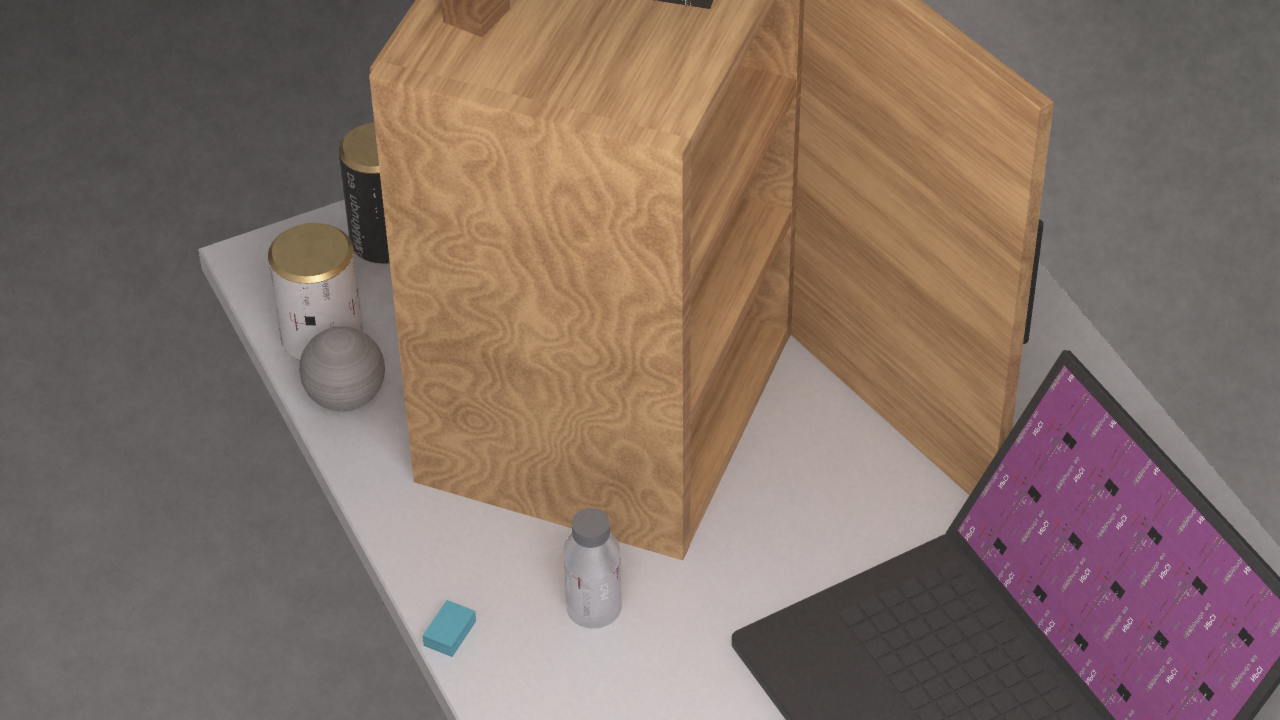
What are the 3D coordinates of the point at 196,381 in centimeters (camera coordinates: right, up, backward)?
(-53.0, -2.6, -334.2)

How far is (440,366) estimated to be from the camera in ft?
7.421

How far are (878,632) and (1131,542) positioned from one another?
220 millimetres

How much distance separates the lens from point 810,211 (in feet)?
7.753

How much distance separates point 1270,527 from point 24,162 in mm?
1631

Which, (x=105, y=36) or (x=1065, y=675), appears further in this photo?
(x=105, y=36)

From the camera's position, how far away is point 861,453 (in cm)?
240.3

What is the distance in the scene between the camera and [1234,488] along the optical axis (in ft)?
10.527

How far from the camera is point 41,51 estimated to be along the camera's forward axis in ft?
12.328

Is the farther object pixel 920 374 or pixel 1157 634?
pixel 920 374

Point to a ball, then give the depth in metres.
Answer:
(342, 368), 2.391 metres

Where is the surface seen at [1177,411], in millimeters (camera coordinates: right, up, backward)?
(632, -61, -3291)

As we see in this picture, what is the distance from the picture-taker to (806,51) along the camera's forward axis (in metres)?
2.248

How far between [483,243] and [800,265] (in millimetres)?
384

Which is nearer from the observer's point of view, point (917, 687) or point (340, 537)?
point (917, 687)

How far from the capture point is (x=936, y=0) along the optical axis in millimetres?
3808

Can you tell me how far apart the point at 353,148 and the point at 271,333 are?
182mm

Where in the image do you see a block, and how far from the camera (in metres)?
[449, 628], 2.262 metres

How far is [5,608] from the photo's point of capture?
3111 mm
